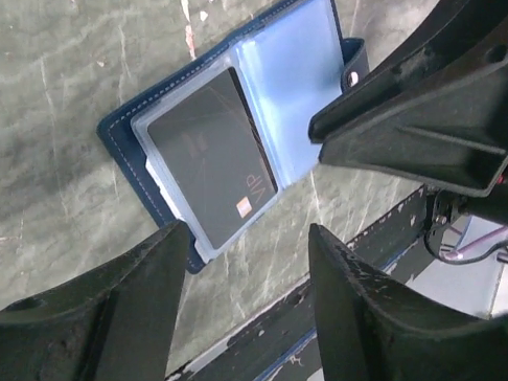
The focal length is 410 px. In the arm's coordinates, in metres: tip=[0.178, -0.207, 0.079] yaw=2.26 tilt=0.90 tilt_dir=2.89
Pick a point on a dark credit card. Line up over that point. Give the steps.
Dark credit card: at (207, 141)
Going straight down, the gripper lands at: (165, 183)
Gap right in the image ≈ 0.023 m
Gap up in the image ≈ 0.016 m
Image right, in the arm's axes = (cos(yaw), sin(yaw)) = (cos(2.26), sin(2.26)) = (-0.636, 0.772)
Image up, in the arm's axes = (-sin(yaw), cos(yaw)) = (-0.772, -0.636)
Move = gap right · image right + gap up · image up = 0.023 · (-0.636, 0.772) + 0.016 · (-0.772, -0.636) = (-0.027, 0.008) m
New position = tip + move = (0.178, -0.207) + (-0.027, 0.008) = (0.151, -0.199) m
Length of the move = √((-0.027)² + 0.008²) = 0.028 m
Lined up already (within 0.02 m)? 0.028 ≥ 0.02, so no
